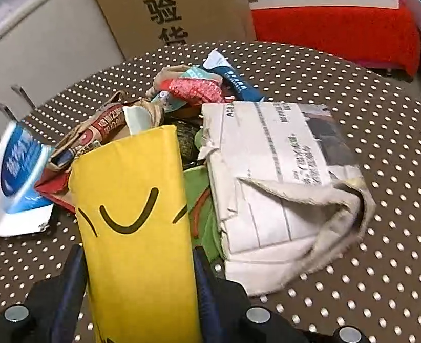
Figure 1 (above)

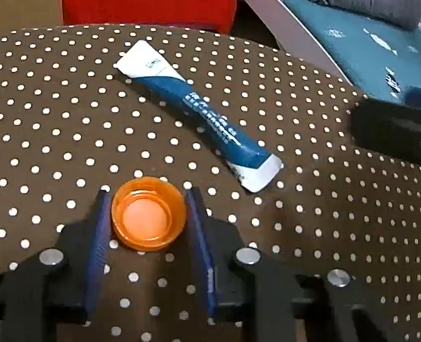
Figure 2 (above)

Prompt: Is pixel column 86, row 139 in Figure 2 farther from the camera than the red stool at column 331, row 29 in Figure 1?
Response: no

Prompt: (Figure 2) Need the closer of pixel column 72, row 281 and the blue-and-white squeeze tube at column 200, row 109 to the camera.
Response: pixel column 72, row 281

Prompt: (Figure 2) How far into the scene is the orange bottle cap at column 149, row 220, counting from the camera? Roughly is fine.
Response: ~0.12 m

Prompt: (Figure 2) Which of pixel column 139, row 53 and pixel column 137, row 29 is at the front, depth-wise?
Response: pixel column 139, row 53

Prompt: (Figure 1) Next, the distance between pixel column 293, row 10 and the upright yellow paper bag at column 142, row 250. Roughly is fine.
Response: ~1.31 m

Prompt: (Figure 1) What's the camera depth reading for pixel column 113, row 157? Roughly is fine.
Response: ~0.09 m

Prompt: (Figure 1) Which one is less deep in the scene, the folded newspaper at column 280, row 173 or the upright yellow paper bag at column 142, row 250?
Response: the upright yellow paper bag

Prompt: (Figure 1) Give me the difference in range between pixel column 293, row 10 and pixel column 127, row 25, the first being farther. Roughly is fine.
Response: ~0.18 m

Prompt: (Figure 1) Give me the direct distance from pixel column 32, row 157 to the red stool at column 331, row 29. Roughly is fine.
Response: ~1.28 m

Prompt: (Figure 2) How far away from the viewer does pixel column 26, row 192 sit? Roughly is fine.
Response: ~0.12 m

